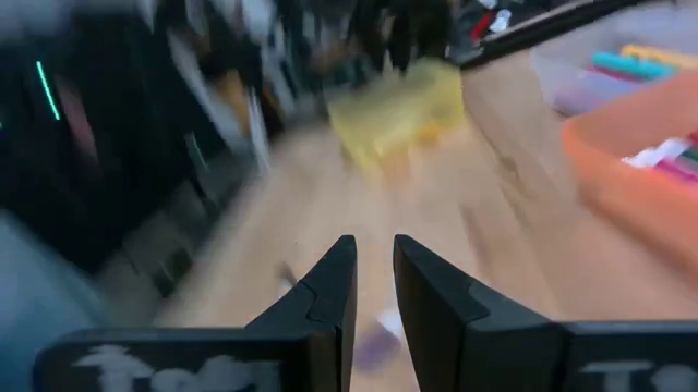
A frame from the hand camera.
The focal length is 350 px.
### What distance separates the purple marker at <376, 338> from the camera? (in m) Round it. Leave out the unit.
0.26

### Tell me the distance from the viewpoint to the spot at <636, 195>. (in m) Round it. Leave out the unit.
0.22

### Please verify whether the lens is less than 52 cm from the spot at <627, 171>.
yes

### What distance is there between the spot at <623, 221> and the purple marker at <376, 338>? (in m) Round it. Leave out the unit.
0.19

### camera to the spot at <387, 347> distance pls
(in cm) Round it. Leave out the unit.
25

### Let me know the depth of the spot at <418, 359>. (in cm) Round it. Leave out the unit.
9

